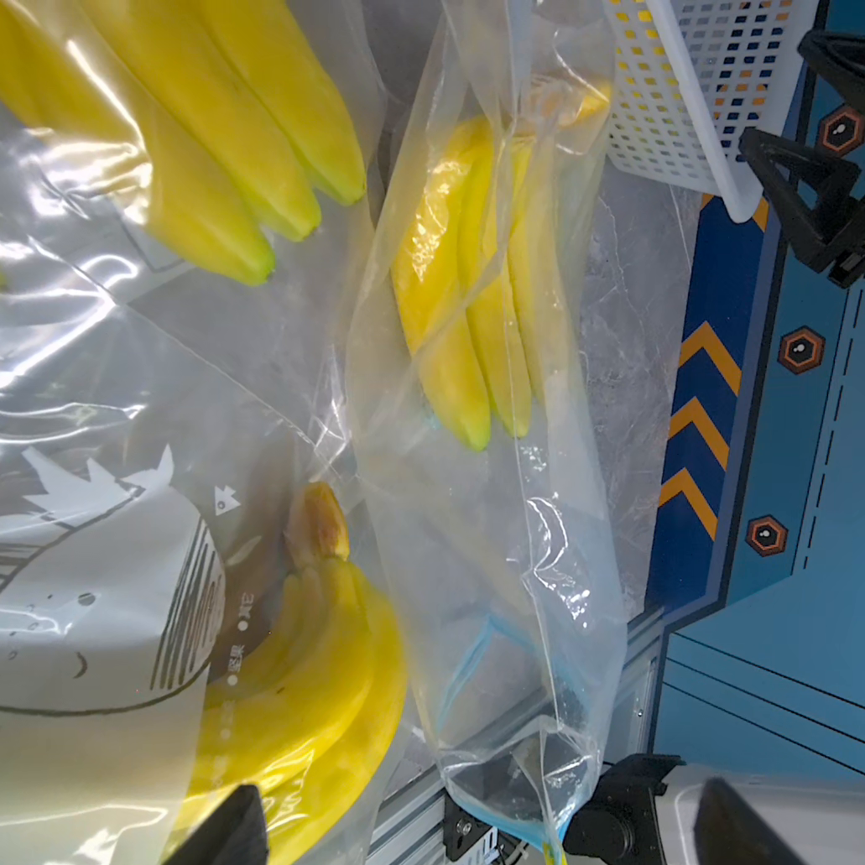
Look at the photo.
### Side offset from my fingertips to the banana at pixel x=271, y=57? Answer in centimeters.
7.7 centimeters left

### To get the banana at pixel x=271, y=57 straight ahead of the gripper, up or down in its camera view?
Up

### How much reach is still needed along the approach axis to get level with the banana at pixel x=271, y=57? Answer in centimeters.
~18.4 centimeters

